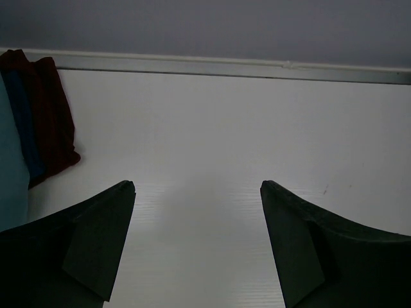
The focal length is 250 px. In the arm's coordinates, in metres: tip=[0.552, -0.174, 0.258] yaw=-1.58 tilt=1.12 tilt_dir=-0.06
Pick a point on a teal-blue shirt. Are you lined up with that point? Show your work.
Teal-blue shirt: at (10, 173)
Where the gripper would land if lowered straight down: (187, 203)
Error right in the picture ≈ -0.215 m
Error up in the picture ≈ 0.033 m
Picture right, in the arm's axes = (cos(yaw), sin(yaw)) = (cos(-1.58), sin(-1.58)) = (-0.009, -1.000)
Picture up, in the arm's axes = (-sin(yaw), cos(yaw)) = (1.000, -0.009)
Move = error right × picture right + error up × picture up = -0.215 × (-0.009, -1.000) + 0.033 × (1.000, -0.009) = (0.035, 0.215) m
New position = tip + move = (0.552, -0.174) + (0.035, 0.215) = (0.587, 0.041) m
Distance to move = √(0.035² + 0.215²) = 0.218 m
Lined up (within 0.02 m)? 0.218 ≥ 0.02, so no
